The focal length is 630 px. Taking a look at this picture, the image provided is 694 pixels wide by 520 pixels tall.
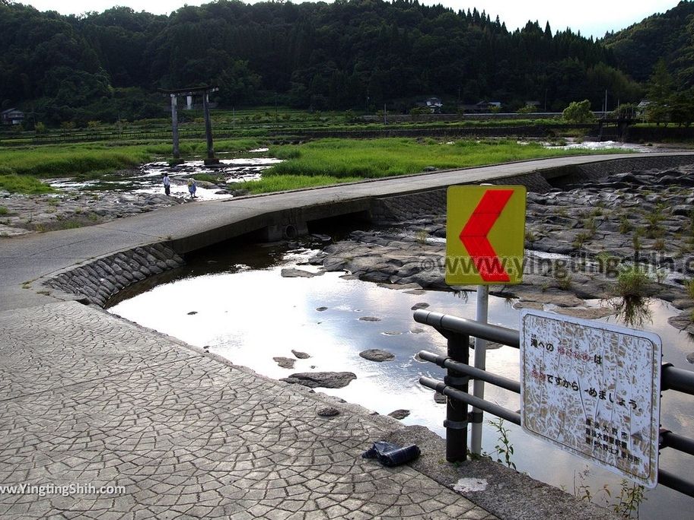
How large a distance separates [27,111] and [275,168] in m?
66.3

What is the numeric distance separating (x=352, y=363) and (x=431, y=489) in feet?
11.0

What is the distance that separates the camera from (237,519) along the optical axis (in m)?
2.88

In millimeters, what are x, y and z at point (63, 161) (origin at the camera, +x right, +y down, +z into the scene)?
(-12384, -4308, 27576)

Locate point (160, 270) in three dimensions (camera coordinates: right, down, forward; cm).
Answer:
(-305, 17, 1028)

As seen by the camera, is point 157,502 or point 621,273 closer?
point 157,502

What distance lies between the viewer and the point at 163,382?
4.59 m

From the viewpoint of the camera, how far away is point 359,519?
2.85m

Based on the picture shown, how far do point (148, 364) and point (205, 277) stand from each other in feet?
17.9

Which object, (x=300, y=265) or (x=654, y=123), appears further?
(x=654, y=123)

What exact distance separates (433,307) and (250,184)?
11.8m

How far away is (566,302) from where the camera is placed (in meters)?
8.21

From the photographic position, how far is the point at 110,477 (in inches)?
129

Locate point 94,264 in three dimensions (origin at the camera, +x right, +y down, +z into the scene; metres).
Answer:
(-3.62, 0.07, 9.05)

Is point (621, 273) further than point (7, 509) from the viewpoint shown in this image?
Yes

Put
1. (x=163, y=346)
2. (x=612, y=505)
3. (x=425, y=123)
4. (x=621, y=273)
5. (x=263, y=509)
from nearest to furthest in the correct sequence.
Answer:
(x=263, y=509) → (x=612, y=505) → (x=163, y=346) → (x=621, y=273) → (x=425, y=123)

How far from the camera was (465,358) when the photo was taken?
3153 millimetres

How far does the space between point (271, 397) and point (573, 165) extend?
20294 millimetres

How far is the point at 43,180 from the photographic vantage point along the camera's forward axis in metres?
24.2

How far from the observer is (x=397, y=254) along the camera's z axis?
1117 centimetres

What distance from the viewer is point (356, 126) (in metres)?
57.8

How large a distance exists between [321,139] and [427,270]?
36.8m

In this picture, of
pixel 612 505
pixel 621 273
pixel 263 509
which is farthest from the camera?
pixel 621 273
